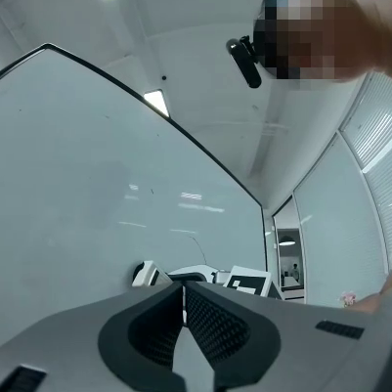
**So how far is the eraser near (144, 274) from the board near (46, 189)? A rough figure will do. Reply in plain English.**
The segment joining the eraser near (144, 274) and the board near (46, 189) has a length of 20 centimeters.

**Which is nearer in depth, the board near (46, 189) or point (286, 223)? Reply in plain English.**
Comparing the board near (46, 189) and point (286, 223), the smaller distance from the camera belongs to the board near (46, 189).

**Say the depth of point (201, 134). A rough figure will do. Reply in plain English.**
The camera sees point (201, 134) at a depth of 250 centimeters.

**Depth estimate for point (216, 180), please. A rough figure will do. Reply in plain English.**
From where the picture was taken, point (216, 180) is about 55 centimeters away.

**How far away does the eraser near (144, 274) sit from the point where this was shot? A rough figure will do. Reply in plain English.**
The eraser near (144, 274) is at a depth of 21 centimeters.

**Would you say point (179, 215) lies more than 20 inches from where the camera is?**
Nope.

